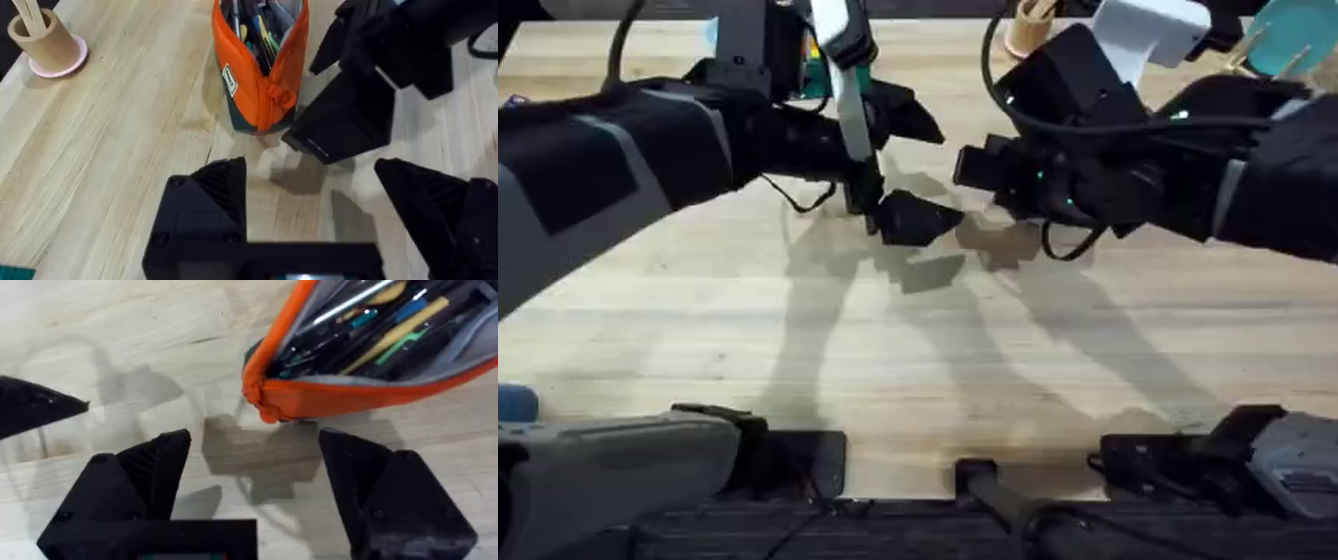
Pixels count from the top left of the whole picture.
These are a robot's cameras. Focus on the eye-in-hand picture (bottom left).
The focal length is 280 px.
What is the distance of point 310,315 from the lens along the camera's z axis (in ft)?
0.740

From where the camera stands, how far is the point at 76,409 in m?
0.175

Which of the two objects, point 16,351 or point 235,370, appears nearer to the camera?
point 235,370

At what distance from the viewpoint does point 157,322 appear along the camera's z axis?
0.295m

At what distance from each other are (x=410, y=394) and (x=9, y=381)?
0.224 metres

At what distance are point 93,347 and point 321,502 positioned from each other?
11.37 inches

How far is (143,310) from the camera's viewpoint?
0.297m

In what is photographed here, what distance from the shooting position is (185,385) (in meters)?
0.293

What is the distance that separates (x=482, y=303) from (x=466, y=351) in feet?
0.168

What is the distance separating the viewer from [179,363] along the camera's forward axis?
0.293m

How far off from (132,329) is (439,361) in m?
0.285

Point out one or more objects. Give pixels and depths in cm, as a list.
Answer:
- bag [351, 389]: 17.1 cm

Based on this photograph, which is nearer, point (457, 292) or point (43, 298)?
point (457, 292)

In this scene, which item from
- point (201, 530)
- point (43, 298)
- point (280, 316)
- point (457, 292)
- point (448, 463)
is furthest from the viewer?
point (43, 298)

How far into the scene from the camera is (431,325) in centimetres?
21.9

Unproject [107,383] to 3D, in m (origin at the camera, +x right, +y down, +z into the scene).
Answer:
(-0.158, -0.036, 0.309)

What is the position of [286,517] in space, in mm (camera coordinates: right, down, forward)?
(34, 100, 282)

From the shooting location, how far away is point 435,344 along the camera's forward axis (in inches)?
8.77
